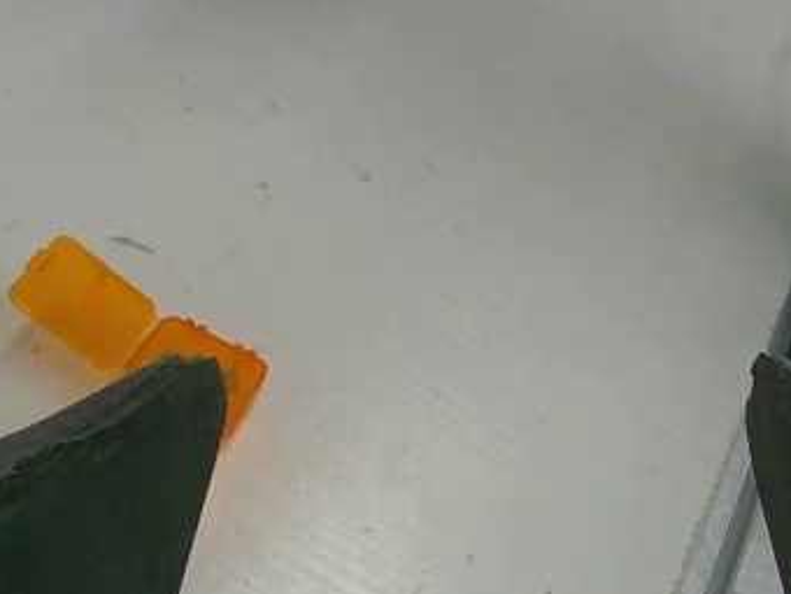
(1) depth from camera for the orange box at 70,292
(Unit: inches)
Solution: That's 11.0 inches.
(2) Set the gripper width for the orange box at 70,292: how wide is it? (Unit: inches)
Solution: My estimate is 1.0 inches.
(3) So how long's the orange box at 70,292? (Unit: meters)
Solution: 0.039 meters or so.
